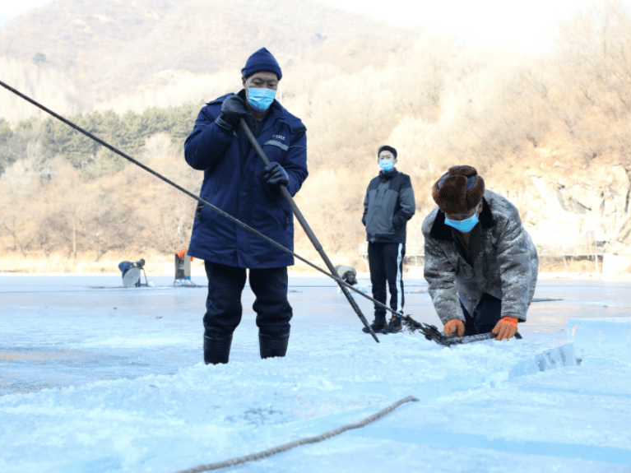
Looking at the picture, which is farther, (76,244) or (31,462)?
(76,244)

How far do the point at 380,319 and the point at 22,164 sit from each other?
63870mm

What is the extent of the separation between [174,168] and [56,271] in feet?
86.9

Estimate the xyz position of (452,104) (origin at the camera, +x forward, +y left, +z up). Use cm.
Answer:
(4406, -885, 853)

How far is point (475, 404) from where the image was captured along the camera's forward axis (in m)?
2.27

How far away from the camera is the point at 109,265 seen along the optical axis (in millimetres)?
40920

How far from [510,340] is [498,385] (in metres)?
0.91

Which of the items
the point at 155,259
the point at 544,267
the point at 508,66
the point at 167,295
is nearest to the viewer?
the point at 167,295

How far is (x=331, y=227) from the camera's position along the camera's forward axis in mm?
42715

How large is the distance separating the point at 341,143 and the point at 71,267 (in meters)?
25.5

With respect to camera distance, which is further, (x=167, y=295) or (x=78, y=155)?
(x=78, y=155)

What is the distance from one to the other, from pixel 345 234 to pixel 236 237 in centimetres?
3875

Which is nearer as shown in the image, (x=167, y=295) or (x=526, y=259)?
(x=526, y=259)

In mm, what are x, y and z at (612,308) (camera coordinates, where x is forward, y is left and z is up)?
(8182, -3578, -872)

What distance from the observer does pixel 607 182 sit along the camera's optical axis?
28.6 meters

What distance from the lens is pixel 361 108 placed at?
54.3 metres

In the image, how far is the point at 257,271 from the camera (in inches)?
124

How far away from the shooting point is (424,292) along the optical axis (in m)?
12.7

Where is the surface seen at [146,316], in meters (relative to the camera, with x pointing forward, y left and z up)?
(7.53, 1.87, -0.88)

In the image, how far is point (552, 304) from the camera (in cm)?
920

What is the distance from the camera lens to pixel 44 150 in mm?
66972

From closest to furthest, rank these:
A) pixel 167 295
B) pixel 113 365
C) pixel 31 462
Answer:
pixel 31 462
pixel 113 365
pixel 167 295

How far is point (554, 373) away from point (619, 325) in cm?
144
